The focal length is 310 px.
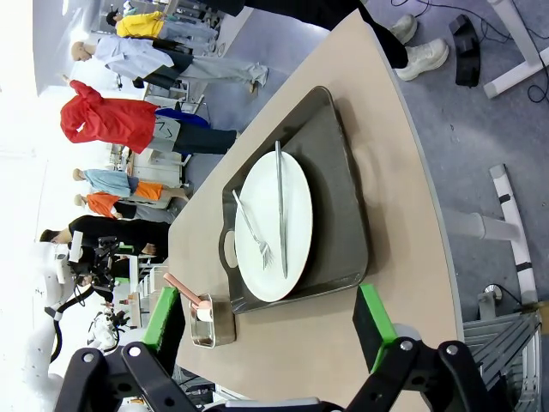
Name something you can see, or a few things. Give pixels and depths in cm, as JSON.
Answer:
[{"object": "plate", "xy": [274, 228], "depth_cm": 52.6}, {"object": "table", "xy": [403, 154], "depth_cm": 33.3}]

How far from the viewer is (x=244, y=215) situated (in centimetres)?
60.5

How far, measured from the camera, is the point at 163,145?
2.260m

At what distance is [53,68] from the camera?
124.72 inches

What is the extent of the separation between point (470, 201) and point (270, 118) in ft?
2.686

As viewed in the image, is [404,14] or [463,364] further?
[404,14]

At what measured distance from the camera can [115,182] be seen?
10.604ft

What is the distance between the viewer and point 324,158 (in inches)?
17.46

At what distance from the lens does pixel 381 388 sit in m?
0.075

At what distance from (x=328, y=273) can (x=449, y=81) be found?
109.6cm

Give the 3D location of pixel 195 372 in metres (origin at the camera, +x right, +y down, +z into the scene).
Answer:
(-0.261, 0.519, 0.896)

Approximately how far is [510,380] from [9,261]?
4.333 m

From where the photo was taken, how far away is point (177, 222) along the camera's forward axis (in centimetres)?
119.3

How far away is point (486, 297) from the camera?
0.834 metres

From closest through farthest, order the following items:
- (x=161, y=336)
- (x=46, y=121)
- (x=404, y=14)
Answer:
(x=161, y=336) → (x=404, y=14) → (x=46, y=121)

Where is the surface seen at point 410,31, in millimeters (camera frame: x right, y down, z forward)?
(627, -840, 1179)

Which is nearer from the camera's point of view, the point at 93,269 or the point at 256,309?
the point at 256,309

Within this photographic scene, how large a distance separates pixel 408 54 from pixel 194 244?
1.173 m
